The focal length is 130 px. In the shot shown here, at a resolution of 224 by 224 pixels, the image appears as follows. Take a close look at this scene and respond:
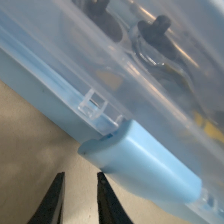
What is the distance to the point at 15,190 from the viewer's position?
88 mm

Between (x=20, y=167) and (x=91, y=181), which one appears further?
(x=91, y=181)

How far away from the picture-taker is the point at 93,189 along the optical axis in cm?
12.8

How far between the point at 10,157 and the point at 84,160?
69mm

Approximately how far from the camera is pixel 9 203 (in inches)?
3.30

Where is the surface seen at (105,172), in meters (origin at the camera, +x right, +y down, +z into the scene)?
(-0.005, 0.033, 0.075)

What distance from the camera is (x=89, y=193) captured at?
12.5cm

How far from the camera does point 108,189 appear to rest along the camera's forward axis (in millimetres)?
77

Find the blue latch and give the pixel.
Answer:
(141,164)

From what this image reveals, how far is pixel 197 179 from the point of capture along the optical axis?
7.0 cm

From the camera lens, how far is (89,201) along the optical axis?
0.123m

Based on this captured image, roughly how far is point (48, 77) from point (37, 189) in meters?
0.098

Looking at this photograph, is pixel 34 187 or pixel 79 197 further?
pixel 79 197

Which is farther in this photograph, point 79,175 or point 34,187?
point 79,175

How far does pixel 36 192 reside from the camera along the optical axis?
0.097m

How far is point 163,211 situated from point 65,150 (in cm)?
14.0

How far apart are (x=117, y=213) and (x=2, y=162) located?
9.5 centimetres

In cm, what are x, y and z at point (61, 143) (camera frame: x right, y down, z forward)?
(-5.2, 3.0, 11.9)
